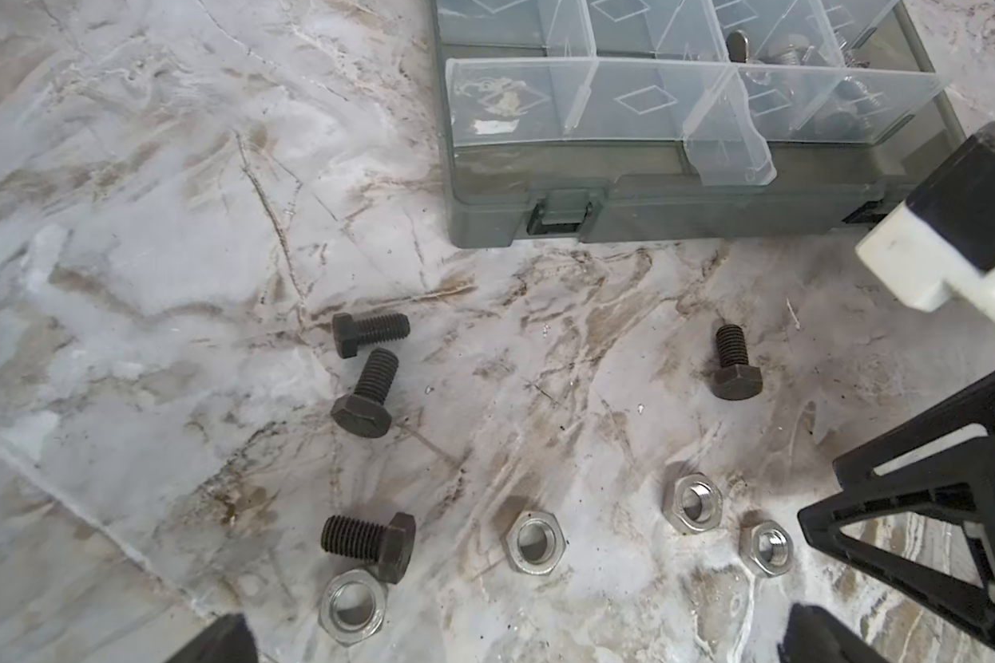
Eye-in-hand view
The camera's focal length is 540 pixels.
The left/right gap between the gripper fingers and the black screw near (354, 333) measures 0.07 metres left.
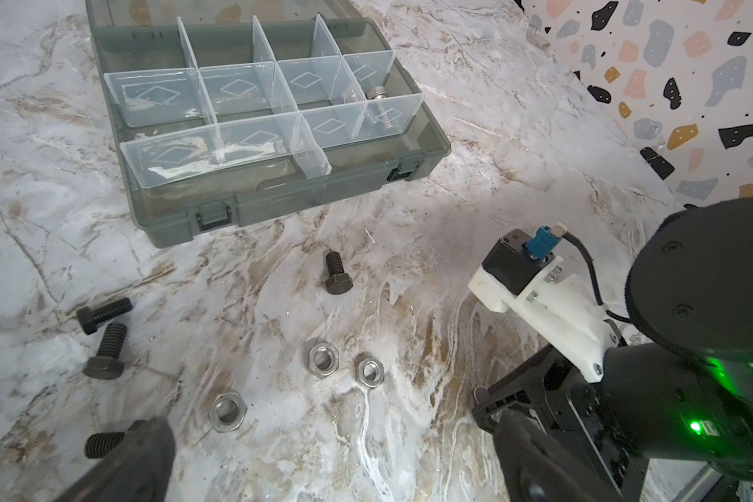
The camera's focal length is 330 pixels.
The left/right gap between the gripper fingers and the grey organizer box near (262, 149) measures 0.07 metres left.
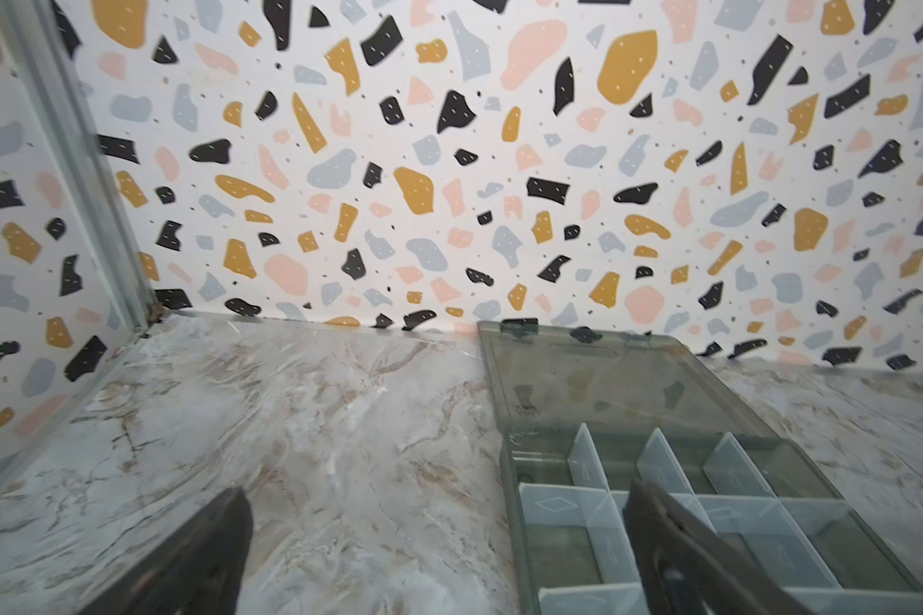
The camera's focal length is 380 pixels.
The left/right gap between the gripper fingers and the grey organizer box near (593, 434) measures 0.15 metres right.
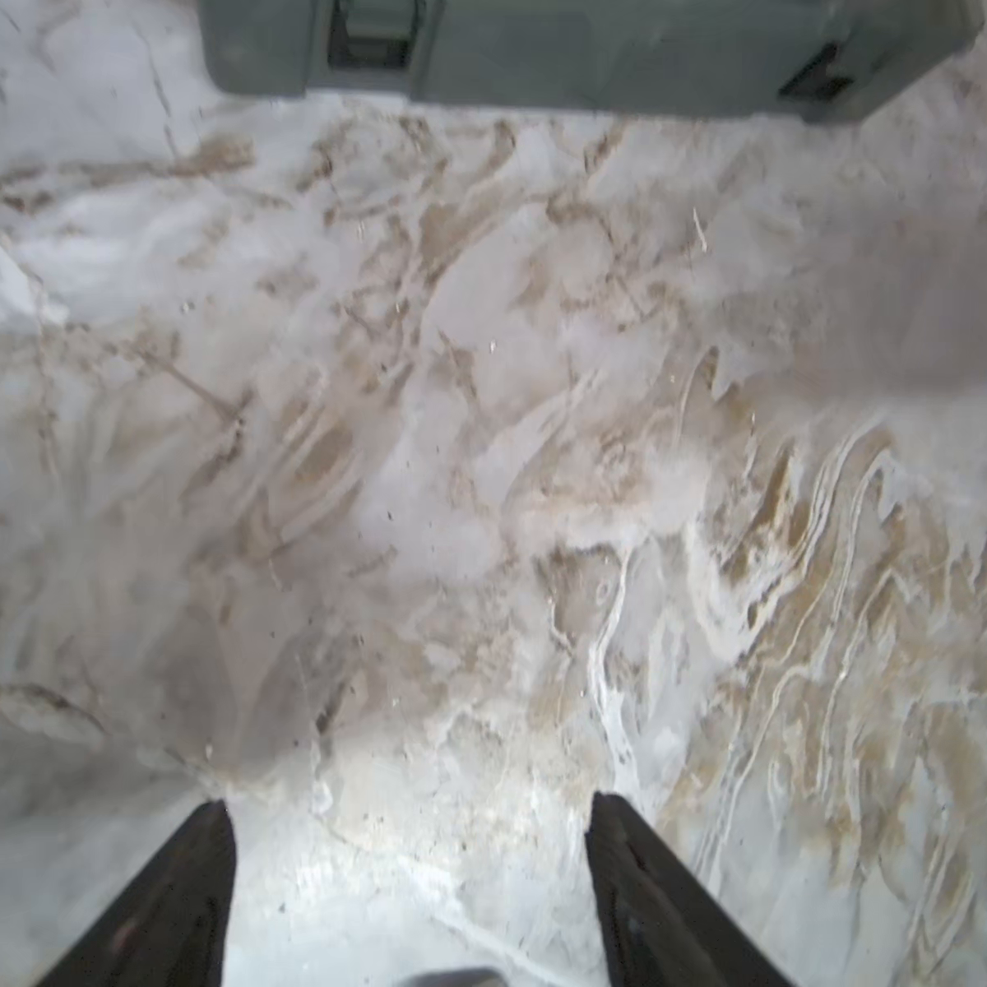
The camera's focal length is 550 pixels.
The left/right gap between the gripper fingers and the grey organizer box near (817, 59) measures 0.15 metres right.
